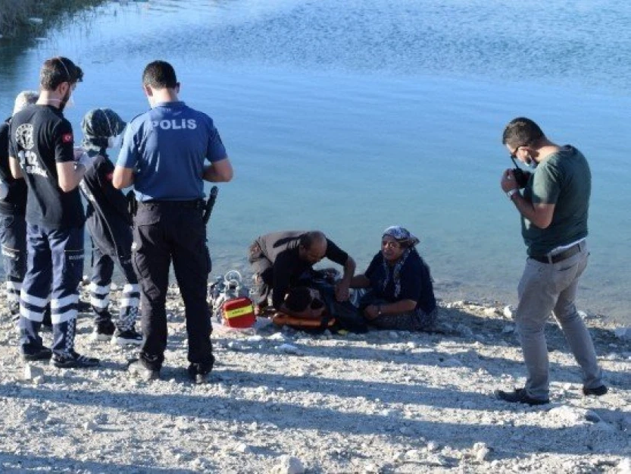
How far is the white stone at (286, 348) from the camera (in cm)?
1528.1
